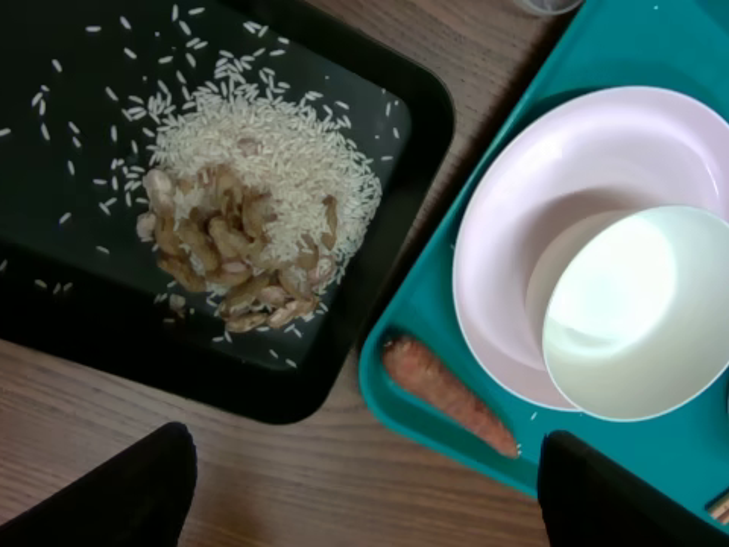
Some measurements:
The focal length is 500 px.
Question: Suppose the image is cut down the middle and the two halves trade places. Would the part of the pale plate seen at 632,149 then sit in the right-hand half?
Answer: no

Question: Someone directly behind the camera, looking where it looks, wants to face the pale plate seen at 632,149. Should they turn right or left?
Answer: right

